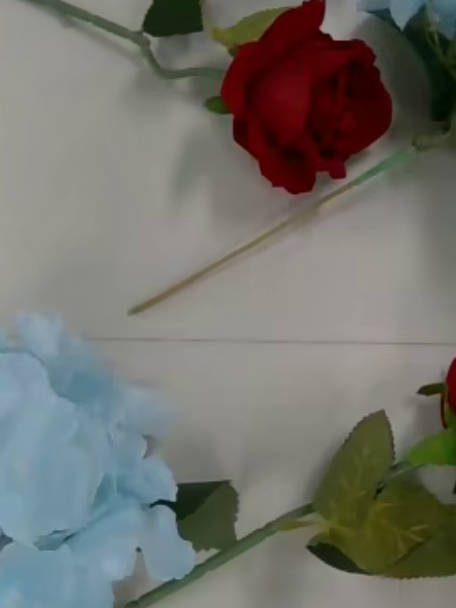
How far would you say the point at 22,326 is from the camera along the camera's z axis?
243 millimetres

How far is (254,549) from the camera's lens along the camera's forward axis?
0.966 ft

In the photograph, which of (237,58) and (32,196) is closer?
(237,58)

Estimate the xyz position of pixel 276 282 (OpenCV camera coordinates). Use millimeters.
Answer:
(24, -11, 339)

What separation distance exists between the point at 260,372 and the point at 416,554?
0.393ft

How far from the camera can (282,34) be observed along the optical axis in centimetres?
29.9

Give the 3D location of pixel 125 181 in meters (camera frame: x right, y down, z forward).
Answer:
(-0.056, -0.067, 0.362)

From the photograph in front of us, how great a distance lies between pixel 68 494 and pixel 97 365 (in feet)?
0.197

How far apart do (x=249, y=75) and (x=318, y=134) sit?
0.138 feet

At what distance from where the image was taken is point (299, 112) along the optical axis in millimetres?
296

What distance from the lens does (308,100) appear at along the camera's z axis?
0.969ft

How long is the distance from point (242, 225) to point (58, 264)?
9.8 cm

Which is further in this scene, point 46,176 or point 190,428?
point 46,176

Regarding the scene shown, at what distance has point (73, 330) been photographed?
33.2 cm

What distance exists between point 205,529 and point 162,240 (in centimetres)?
15.0

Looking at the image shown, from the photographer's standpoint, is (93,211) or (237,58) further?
(93,211)

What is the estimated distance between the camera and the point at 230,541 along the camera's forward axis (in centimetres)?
29.2

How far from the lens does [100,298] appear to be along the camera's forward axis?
0.338 metres

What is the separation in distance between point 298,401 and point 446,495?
7.9 centimetres

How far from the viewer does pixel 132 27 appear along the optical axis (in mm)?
400

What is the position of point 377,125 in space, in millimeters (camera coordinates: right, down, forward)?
(75, -90, 336)
